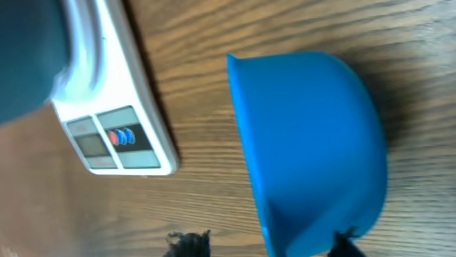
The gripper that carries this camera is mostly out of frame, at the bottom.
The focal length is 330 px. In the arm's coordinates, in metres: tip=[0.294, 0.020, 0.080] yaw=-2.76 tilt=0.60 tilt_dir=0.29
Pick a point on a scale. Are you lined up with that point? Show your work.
Scale: pixel (110, 118)
Going straight down, the gripper lands at: (290, 232)
Error right in the picture ≈ -0.213 m
Error up in the picture ≈ -0.021 m (measured in the arm's xy plane; from this camera angle, the point appears above the landing spot)
Picture right, in the arm's axes = (cos(yaw), sin(yaw)) = (cos(-2.76), sin(-2.76)) = (-0.928, -0.372)
Picture up, in the arm's axes = (-sin(yaw), cos(yaw)) = (0.372, -0.928)
Move = error right * picture right + error up * picture up = -0.213 * (-0.928, -0.372) + (-0.021) * (0.372, -0.928) = (0.190, 0.099) m
New position = tip + move = (0.294, 0.020) + (0.190, 0.099) = (0.484, 0.119) m
Length of the move = sqrt(0.190^2 + 0.099^2) = 0.214 m
Lined up (within 0.02 m)? 0.214 >= 0.02, so no
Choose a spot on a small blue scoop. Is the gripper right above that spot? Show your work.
Small blue scoop: pixel (311, 138)
Going straight down, the gripper lands at: (290, 232)
Error right in the picture ≈ -0.001 m
Error up in the picture ≈ 0.027 m
Picture right, in the arm's axes = (cos(yaw), sin(yaw)) = (cos(-2.76), sin(-2.76)) = (-0.928, -0.372)
Picture up, in the arm's axes = (-sin(yaw), cos(yaw)) = (0.372, -0.928)
Move = error right * picture right + error up * picture up = -0.001 * (-0.928, -0.372) + 0.027 * (0.372, -0.928) = (0.011, -0.025) m
New position = tip + move = (0.294, 0.020) + (0.011, -0.025) = (0.305, -0.005) m
Length of the move = sqrt(0.011^2 + (-0.025)^2) = 0.027 m
Lined up (within 0.02 m)? 0.027 >= 0.02, so no
